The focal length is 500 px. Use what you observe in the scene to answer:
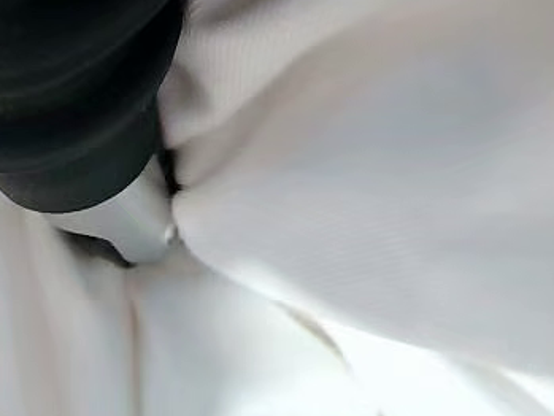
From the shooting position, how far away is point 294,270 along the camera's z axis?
76 mm

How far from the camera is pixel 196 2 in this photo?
2.45 inches

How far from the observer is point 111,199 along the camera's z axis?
0.251 feet

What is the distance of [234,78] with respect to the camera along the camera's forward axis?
0.066 meters

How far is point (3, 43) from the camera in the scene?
5.4cm

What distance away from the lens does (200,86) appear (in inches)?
2.64

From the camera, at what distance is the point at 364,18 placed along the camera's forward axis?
0.208 ft

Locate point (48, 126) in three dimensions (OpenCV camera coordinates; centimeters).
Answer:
(-2.9, -1.0, 6.1)

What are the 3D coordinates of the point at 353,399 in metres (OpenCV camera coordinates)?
(0.014, 0.036, 0.098)

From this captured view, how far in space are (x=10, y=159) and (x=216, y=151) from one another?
0.096 ft

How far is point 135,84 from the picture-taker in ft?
0.202

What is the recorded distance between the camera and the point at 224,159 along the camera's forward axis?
0.075 m

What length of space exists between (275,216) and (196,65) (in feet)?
0.080

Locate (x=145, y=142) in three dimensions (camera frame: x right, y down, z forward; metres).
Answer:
(-0.020, -0.010, 0.073)
